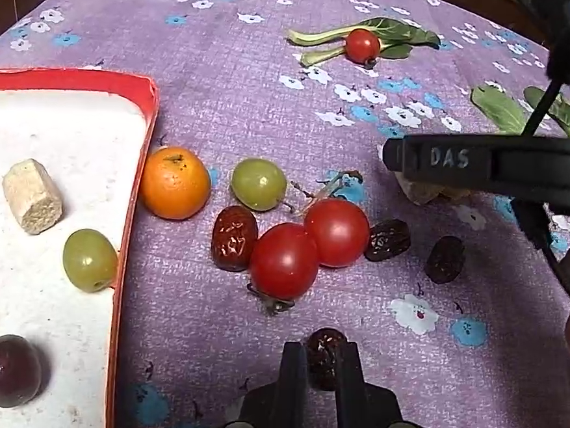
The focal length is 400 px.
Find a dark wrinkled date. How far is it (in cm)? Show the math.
Position in the image: (236, 229)
Edges: (224, 268), (243, 206)
Size in the image = sqrt((243 - 224)**2 + (268 - 206)**2) = 65 px
True size ~ 3.0 cm
Depth = focal length * true size / size in the image = 400 * 3.0 / 65 = 18.5 cm
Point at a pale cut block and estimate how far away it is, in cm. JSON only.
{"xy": [30, 191], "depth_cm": 14.3}
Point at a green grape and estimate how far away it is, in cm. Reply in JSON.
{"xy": [88, 259], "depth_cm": 14.3}
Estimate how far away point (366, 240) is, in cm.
18.9
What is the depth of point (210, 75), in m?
0.268
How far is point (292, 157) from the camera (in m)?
0.238
